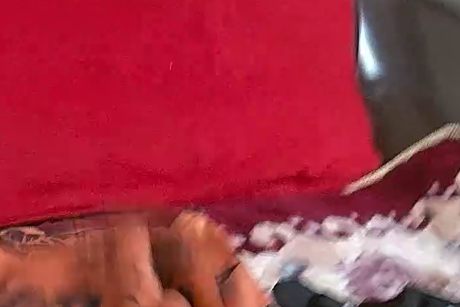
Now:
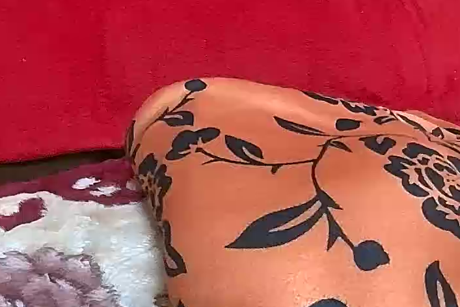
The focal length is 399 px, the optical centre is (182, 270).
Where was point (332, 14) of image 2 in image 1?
[136, 97]
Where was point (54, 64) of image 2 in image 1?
out of view
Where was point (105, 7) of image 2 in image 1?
out of view
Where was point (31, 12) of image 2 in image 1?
out of view
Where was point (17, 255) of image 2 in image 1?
out of view
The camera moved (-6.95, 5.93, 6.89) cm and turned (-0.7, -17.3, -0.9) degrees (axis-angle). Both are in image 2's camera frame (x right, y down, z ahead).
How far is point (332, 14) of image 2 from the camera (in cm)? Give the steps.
Match in image 1: (136, 97)
Lens distortion: too large to triangulate
Estimated depth: about 29.3 cm
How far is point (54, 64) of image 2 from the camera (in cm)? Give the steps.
Match in image 1: out of view, so can't triangulate
Estimated depth: about 28.2 cm
